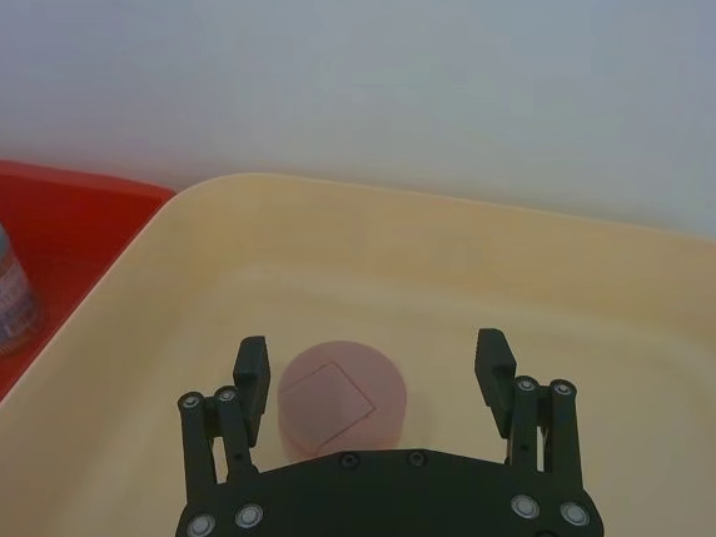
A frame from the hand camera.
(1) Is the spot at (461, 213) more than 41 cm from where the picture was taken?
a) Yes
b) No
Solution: b
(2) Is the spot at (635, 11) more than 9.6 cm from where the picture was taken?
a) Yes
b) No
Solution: a
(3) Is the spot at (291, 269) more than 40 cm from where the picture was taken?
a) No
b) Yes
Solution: a
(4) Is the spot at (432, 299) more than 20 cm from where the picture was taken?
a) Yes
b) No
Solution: a
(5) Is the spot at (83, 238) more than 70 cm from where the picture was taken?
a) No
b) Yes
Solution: a
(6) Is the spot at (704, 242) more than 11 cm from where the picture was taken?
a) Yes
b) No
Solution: a
